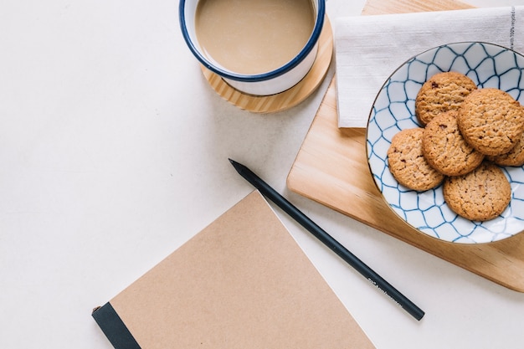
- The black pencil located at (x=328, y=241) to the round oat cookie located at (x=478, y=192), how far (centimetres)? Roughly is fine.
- Around 11 centimetres.
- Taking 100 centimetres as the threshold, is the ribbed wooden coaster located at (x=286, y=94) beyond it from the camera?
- Nope.
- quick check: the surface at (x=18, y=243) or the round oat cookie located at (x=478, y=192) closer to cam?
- The round oat cookie located at (x=478, y=192).
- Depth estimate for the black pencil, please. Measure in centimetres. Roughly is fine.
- Around 51 centimetres.
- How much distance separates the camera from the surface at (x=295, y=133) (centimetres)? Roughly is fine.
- Around 52 centimetres.
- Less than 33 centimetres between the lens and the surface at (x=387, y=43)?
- Nope.
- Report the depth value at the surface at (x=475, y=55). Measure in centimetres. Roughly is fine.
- Around 47 centimetres.
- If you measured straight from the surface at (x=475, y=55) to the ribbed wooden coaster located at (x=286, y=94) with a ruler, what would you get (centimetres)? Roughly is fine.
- Around 13 centimetres.
